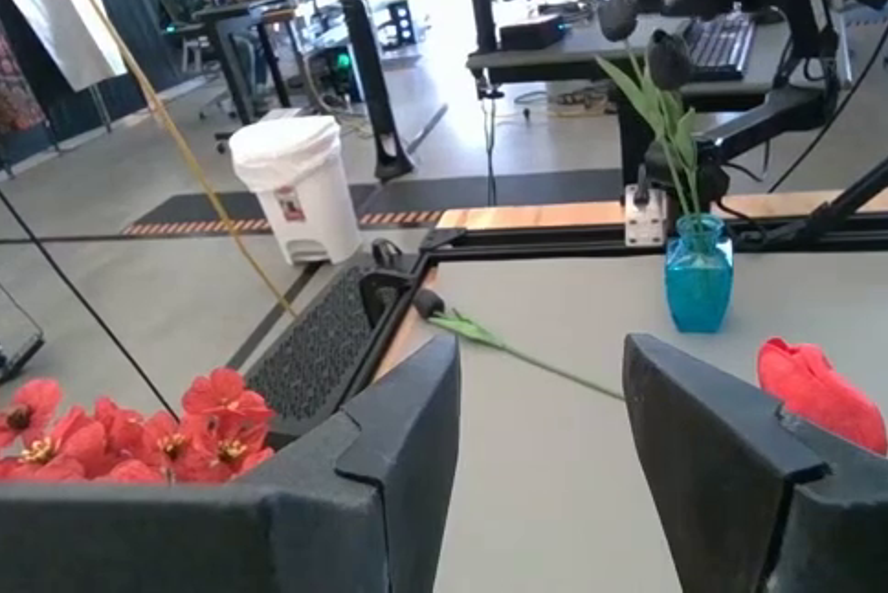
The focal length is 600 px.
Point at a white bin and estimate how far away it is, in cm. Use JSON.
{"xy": [287, 151], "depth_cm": 232.4}
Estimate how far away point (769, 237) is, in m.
0.75
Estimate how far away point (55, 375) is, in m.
2.23
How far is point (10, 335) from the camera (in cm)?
252.5
